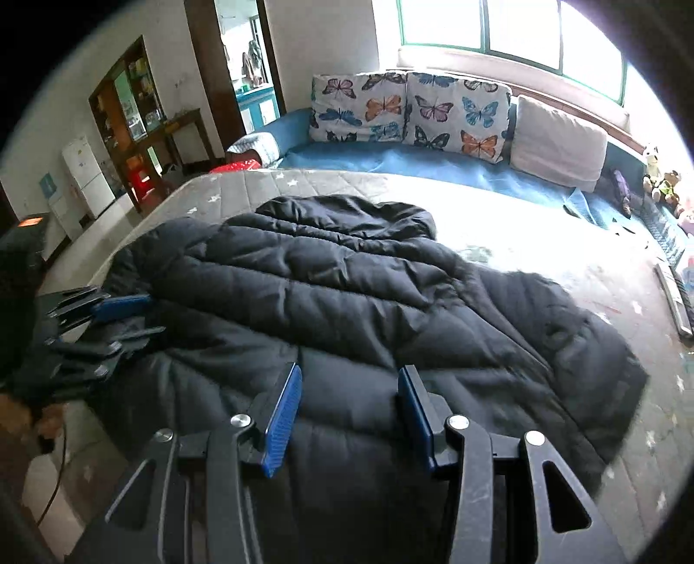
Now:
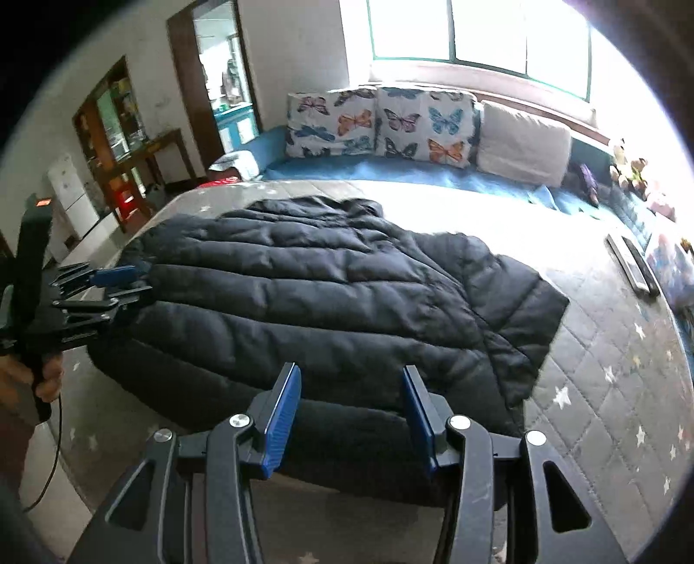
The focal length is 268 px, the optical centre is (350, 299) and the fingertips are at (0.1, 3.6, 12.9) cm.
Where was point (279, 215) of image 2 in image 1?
[300, 225]
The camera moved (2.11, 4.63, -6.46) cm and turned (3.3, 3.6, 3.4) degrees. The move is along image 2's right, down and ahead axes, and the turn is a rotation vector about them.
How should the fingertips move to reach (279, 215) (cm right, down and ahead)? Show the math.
In image 1: (300, 225)
Lens distortion: too large to triangulate
Estimated depth ~ 27.9 cm
Right of the camera ~ -7.9 cm
Down from the camera ~ -9.3 cm
Offset = (right, down, depth) - fingertips = (-7.9, -9.3, 27.9) - (0.1, 3.6, 12.9) = (-8.0, -12.9, 15.0) cm
Between the fingers? no
